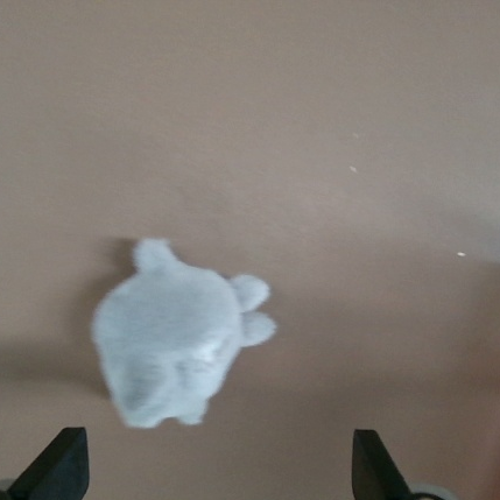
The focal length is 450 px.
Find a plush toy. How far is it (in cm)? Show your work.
Position in the image: (170, 329)
Endpoints: (123, 419), (215, 272)
Size in pixels = √((215 − 123)² + (419 − 272)²) = 173 px
Real size ≈ 9.4 cm
Distance = focal length × real size / size in pixels = 450 × 9.4 / 173 = 24.5 cm
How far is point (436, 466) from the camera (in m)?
0.42
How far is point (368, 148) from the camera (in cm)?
34.0
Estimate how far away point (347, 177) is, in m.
0.34
